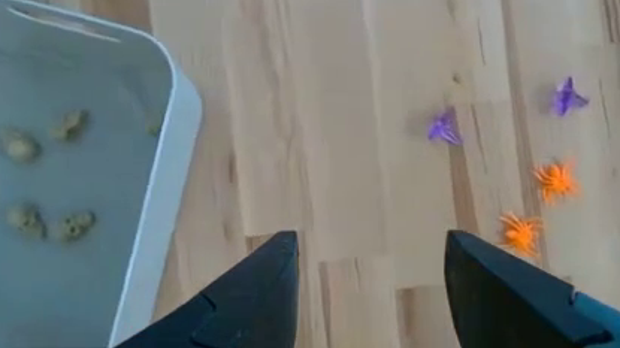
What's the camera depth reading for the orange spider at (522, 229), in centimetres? ~31.0 centimetres
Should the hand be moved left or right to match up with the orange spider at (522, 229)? Right
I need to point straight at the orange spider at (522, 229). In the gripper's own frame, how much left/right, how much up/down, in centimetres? Right: 10.9 centimetres and down: 9.0 centimetres
